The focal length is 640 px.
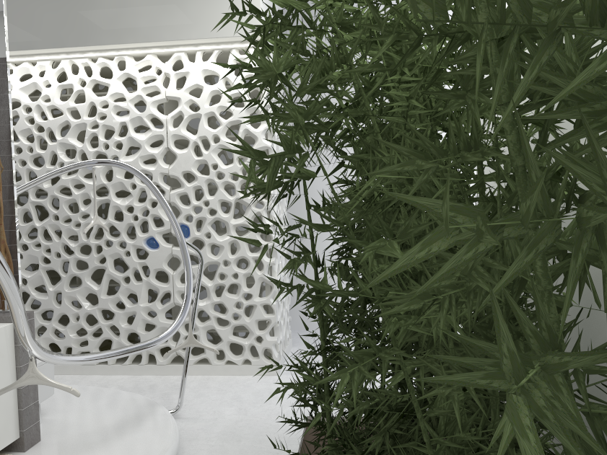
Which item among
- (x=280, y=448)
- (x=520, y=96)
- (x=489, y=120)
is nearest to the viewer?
(x=489, y=120)

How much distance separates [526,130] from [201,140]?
477 cm

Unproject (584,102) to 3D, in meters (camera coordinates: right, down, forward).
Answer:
(0.36, -0.16, 0.85)

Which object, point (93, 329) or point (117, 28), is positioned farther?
point (93, 329)

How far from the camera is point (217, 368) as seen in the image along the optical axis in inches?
242

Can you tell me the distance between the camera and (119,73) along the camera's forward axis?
6.13m

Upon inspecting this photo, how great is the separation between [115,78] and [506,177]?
18.5 ft

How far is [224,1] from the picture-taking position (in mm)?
5618

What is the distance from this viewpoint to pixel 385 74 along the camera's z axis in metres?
1.97

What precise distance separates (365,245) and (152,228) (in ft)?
17.0

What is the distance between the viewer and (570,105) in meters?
1.01

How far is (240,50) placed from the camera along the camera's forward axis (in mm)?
6128

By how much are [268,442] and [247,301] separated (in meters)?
1.95

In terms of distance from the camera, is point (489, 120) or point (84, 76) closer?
point (489, 120)

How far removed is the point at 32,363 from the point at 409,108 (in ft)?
7.13

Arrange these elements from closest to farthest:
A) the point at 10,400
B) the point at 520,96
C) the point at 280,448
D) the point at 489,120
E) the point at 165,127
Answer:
the point at 489,120 < the point at 520,96 < the point at 10,400 < the point at 280,448 < the point at 165,127

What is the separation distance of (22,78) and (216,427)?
459 cm

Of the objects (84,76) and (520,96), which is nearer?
(520,96)

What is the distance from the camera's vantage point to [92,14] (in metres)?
5.73

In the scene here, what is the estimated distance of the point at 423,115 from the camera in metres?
2.22

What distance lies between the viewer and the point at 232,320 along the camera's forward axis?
6123 millimetres

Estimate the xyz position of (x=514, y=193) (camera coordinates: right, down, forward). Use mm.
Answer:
(328, -53, 1013)

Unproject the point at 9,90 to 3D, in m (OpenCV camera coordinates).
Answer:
(-1.81, -0.84, 3.91)
